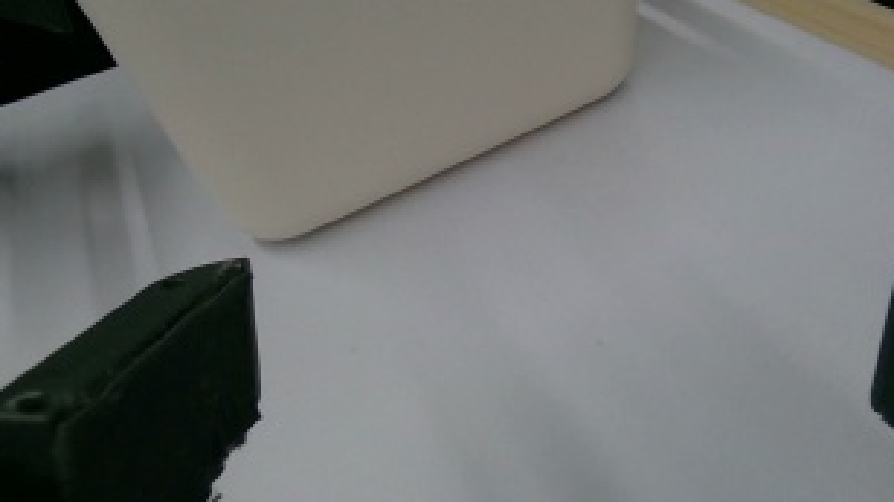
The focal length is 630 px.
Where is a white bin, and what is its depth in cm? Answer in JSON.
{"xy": [355, 27], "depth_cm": 25.4}
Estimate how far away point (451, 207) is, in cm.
31.8
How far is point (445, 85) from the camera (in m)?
0.293
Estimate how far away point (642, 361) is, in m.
0.243
